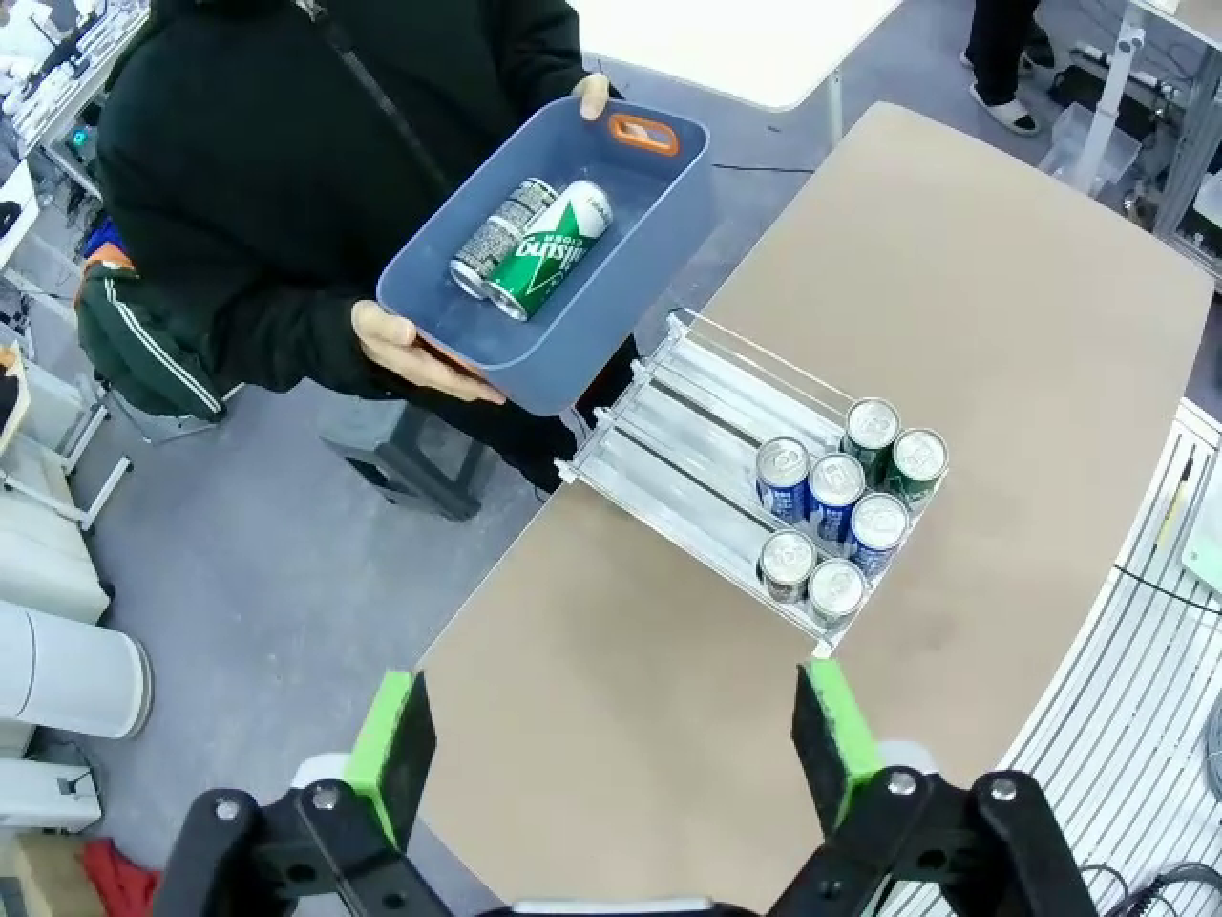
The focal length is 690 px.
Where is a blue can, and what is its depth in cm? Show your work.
Position in the image: (783, 459)
Endpoints: (757, 481), (806, 481)
Size in the image = 806 - 757 = 49 px
Actual size ≈ 4.6 cm
Depth = focal length * actual size / size in the image = 690 * 4.6 / 49 = 64.8 cm
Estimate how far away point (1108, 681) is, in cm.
68.6
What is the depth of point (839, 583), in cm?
58.5
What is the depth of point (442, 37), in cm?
56.4
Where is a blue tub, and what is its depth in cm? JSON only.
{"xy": [646, 157], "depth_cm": 60.8}
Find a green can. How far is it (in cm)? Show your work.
Position in the image: (566, 230)
Endpoints: (527, 229), (571, 266)
Size in the image = sqrt((571 - 527)^2 + (266 - 229)^2) = 57 px
Actual size ≈ 5.1 cm
Depth = focal length * actual size / size in the image = 690 * 5.1 / 57 = 61.7 cm
